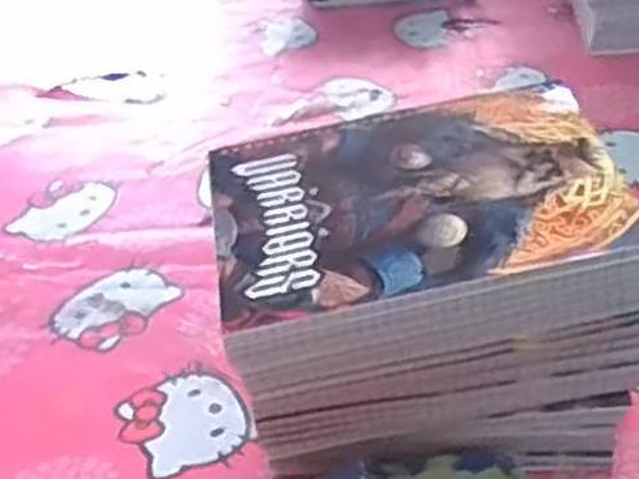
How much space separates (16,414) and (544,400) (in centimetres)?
33.6

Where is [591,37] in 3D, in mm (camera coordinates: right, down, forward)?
(262, -194, 884)

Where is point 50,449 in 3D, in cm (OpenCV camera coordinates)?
(-16.0, 12.8, 58.5)

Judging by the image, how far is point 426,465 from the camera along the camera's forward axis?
50.6 cm

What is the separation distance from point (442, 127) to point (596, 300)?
0.437 feet

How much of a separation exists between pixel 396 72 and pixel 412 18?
0.317ft

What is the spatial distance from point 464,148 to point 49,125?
52.9cm

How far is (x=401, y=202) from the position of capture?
0.46m

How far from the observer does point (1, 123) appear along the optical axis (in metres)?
0.92

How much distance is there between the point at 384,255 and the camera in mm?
429

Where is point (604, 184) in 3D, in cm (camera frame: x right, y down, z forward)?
(13.8, -2.6, 44.1)

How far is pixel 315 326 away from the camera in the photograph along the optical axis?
408mm

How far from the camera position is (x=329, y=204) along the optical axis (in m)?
0.47

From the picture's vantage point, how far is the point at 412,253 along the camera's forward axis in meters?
0.43

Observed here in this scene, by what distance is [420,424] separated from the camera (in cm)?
48.4

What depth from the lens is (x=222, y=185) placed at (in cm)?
49.3
